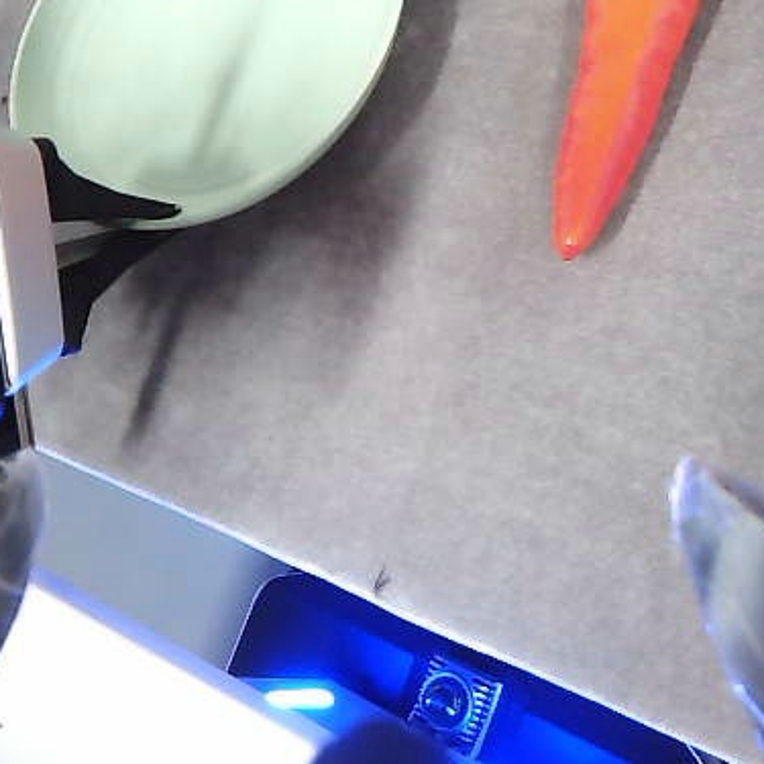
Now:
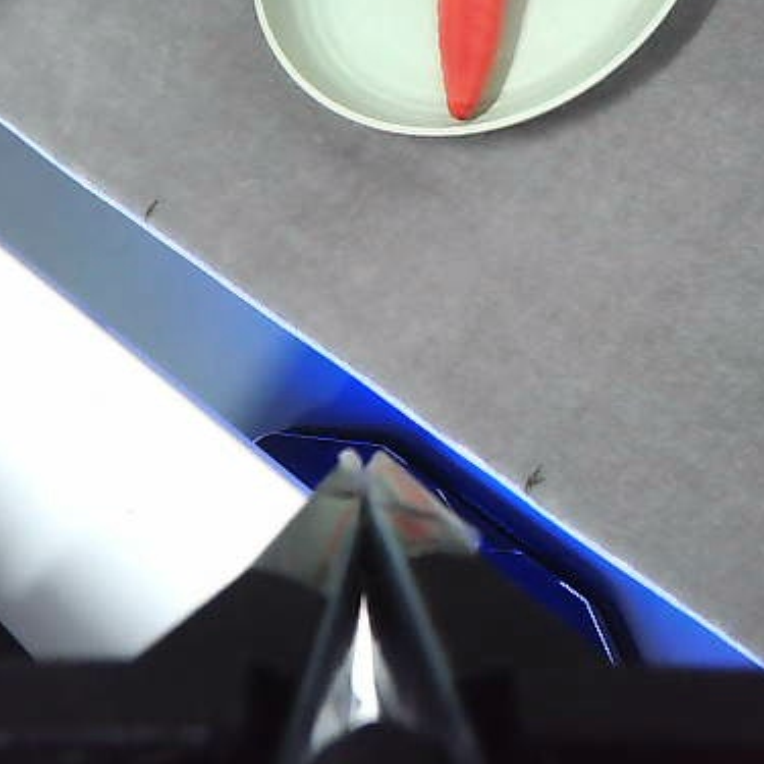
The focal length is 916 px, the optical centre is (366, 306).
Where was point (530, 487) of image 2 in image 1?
[379, 590]
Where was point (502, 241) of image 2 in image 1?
[301, 340]
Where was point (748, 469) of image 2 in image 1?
[581, 513]
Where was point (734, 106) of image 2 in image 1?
[483, 148]
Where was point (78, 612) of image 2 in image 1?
out of view
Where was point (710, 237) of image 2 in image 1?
[490, 282]
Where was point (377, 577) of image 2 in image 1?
on the gripper
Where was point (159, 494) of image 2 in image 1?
[23, 695]
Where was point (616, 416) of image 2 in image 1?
[444, 491]
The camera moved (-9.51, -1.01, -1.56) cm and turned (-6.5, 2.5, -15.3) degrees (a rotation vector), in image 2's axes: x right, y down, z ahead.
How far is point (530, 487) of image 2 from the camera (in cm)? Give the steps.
Same point in image 1: (379, 590)
Lens distortion: small
Without the rotation = (379, 590) rotated by (6.5, -2.5, 15.3) degrees = (280, 469)
Parallax in x = 280 - 530 = -250 px
Pixels from centre = 280 - 366 = -86 px
Depth = (focal length · move right - pixels from centre · move ahead) / parallax = (916 · (-9.51) - (-86) · (-1.56)) / (-250) = (-8711.16 - 134.16) / (-250) = -8845.32 / (-250) = 35.4 cm
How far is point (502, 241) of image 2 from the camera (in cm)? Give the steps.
Same point in image 1: (301, 340)
Lens distortion: small
Without the rotation = (301, 340) rotated by (6.5, -2.5, 15.3) degrees = (268, 213)
Parallax in x = 268 - 502 = -234 px
Pixels from centre = 268 - 366 = -98 px
Depth = (focal length · move right - pixels from centre · move ahead) / parallax = (916 · (-9.51) - (-98) · (-1.56)) / (-234) = (-8711.16 - 152.88) / (-234) = -8864.04 / (-234) = 37.9 cm
